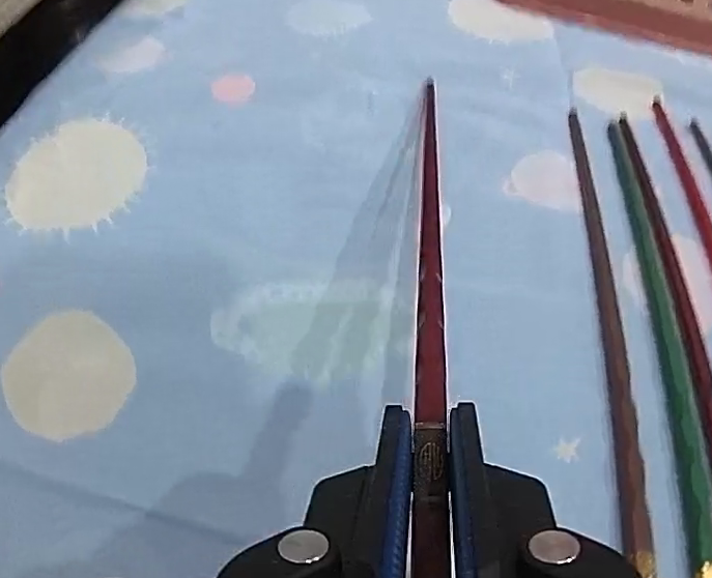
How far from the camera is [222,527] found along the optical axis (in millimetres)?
163

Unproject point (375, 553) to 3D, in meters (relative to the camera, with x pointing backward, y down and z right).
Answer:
(-0.077, 0.034, 0.002)

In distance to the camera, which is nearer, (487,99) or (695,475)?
(695,475)

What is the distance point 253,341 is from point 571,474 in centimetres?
10.5

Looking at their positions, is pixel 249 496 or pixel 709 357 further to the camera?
pixel 709 357

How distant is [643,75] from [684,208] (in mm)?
103

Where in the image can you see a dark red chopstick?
(428,259)

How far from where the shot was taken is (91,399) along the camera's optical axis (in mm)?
183

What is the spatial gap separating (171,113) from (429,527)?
0.713ft

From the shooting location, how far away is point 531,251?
0.225 m

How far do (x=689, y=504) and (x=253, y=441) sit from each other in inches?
5.18

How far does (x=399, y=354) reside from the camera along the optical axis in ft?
0.650

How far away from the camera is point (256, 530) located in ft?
0.534

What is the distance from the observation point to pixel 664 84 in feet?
0.987

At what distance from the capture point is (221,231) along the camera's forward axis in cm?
22.5

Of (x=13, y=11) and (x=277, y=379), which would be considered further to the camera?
(x=13, y=11)

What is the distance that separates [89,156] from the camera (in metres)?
0.246

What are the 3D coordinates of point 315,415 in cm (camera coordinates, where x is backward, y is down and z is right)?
(-18.5, 3.7, -1.2)
